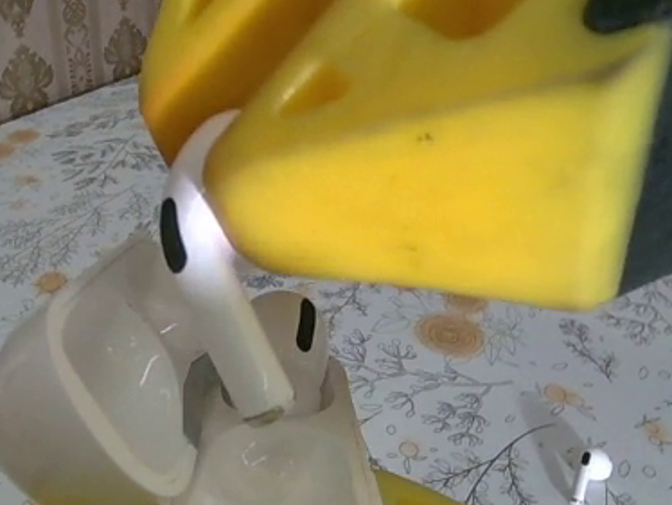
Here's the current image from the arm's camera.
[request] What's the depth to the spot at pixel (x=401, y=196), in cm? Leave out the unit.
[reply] 5.9
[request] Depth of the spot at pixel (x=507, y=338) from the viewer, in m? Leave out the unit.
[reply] 0.416
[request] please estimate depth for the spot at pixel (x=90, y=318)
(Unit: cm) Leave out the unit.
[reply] 6.5
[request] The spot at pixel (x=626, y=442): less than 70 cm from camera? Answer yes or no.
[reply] yes
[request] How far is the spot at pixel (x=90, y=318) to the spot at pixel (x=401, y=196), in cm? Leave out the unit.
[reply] 3.1
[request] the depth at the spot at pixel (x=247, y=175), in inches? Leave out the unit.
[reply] 2.4
